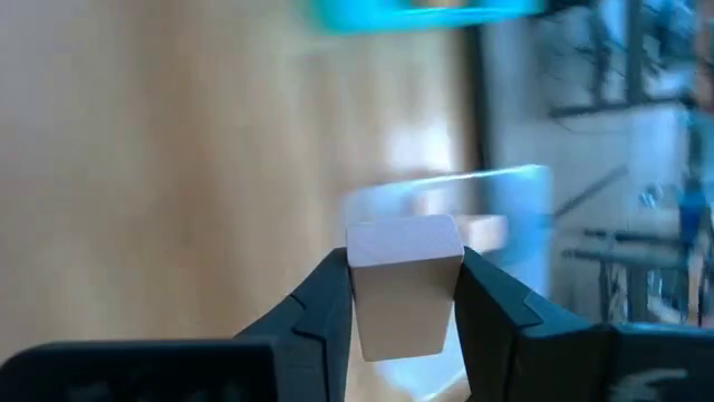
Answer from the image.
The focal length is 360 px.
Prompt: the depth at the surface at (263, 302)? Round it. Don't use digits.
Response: Twenty centimetres

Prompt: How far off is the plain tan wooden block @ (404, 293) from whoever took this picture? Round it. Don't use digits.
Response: Nine centimetres

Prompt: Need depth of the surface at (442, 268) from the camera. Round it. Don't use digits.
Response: Nine centimetres

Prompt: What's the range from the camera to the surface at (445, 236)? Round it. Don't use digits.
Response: Nine centimetres

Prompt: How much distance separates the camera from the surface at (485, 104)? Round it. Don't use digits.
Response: Thirty-five centimetres

